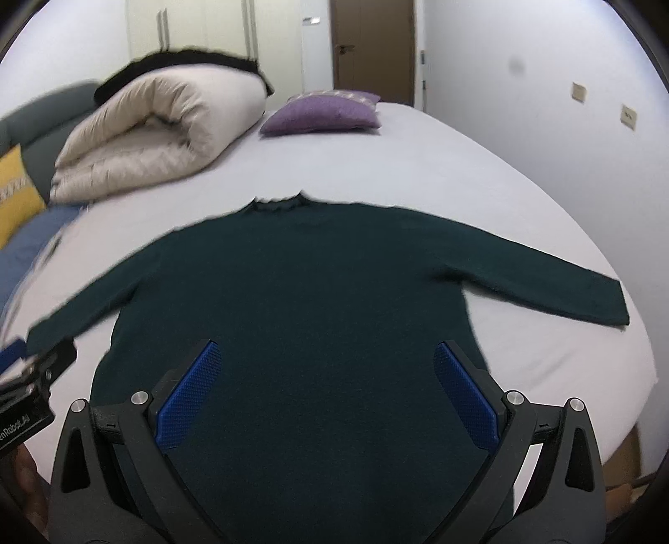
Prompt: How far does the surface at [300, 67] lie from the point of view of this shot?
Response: around 74.3 inches

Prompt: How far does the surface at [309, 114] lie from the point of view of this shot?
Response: around 36.3 inches

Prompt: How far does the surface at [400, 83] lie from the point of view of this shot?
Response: around 86.5 inches

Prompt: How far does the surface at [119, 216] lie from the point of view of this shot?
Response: around 26.1 inches

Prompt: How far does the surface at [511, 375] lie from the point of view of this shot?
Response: around 10.7 inches

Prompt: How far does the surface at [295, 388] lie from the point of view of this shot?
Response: around 10.0 inches

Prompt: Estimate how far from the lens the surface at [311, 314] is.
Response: around 12.7 inches

